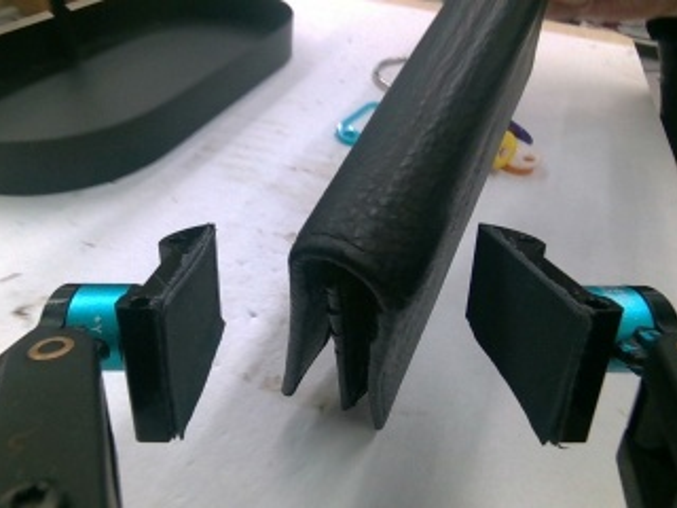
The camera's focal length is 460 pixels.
| camera-to-spot at (x=606, y=485) distance | 145 mm. |
| the spot at (x=157, y=305) z distance from camera | 73 mm. |
| the spot at (x=104, y=28) depth (from camera) | 358 mm. |
| the spot at (x=599, y=210) camera depth | 252 mm. |
| range the spot at (x=202, y=271) to the spot at (x=599, y=210) | 231 mm. |
